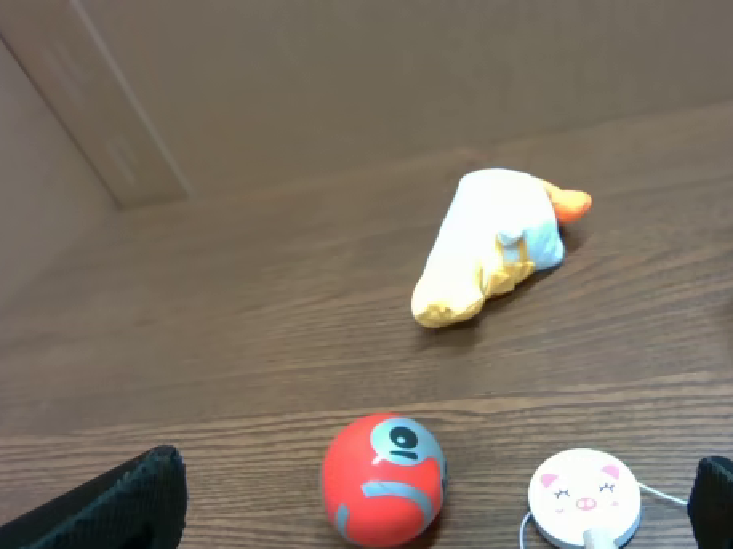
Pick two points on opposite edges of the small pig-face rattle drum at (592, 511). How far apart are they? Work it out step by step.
Physical size ≈ 5.0 cm
Edge pixels: (528, 491), (638, 527)
Size in pixels = √((638 - 528)² + (527 - 491)²) = 116 px
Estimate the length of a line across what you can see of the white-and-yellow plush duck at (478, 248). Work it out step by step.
Physical size ≈ 7.2 cm
Edge pixels: (439, 232), (533, 272)
Size in pixels = √((533 - 439)² + (272 - 232)²) = 102 px
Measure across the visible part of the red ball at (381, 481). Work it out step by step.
Physical size ≈ 5.6 cm
Edge pixels: (320, 481), (445, 481)
Size in pixels = 445 - 320 = 125 px
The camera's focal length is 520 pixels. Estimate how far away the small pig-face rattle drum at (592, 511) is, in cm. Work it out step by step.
Distance = focal length × physical size / size in pixels = 520 × 5.0 / 116 = 22.4 cm
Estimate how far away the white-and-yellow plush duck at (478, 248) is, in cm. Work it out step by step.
Distance = focal length × physical size / size in pixels = 520 × 7.2 / 102 = 36.7 cm
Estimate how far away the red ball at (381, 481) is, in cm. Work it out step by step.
Distance = focal length × physical size / size in pixels = 520 × 5.6 / 125 = 23.3 cm
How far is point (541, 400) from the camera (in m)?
0.297
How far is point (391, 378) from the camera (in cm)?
33.7
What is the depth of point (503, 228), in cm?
34.4
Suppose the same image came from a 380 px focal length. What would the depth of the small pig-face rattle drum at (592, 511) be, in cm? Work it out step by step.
Distance = focal length × physical size / size in pixels = 380 × 5.0 / 116 = 16.4 cm
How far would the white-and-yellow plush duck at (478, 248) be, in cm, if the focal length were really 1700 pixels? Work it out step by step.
Distance = focal length × physical size / size in pixels = 1700 × 7.2 / 102 = 120.0 cm
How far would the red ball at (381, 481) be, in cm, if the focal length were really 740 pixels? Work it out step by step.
Distance = focal length × physical size / size in pixels = 740 × 5.6 / 125 = 33.2 cm
